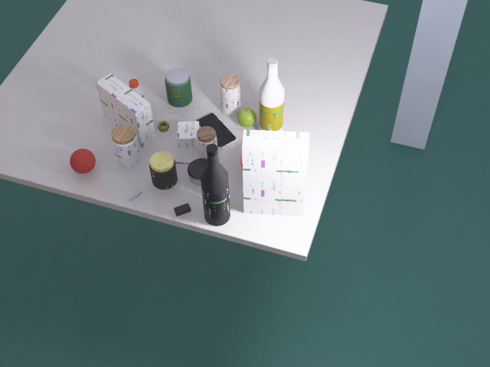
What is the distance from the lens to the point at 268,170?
73.30 inches

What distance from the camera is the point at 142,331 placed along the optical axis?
109.42 inches

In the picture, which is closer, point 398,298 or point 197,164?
point 197,164

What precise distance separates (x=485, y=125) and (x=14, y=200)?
2301mm

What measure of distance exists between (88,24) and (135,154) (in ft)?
2.382

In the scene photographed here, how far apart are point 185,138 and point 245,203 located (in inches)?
12.42

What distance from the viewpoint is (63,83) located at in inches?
93.39

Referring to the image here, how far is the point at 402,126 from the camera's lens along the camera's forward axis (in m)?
3.272

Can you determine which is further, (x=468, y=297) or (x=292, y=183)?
(x=468, y=297)

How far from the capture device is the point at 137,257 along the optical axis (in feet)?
9.826

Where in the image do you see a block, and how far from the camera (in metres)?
(182, 209), 2.012 metres

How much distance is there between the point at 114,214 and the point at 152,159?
1174mm

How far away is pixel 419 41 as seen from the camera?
2869 millimetres

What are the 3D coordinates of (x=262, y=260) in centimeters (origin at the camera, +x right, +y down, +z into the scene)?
(7.4, 33.1, 297.6)

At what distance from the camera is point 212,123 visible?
7.338 feet

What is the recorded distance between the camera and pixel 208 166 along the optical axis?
1.826 m

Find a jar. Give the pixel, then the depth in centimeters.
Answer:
(125,145), 205.8 centimeters

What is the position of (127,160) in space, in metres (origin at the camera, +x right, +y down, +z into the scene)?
(-0.358, -0.069, 2.110)
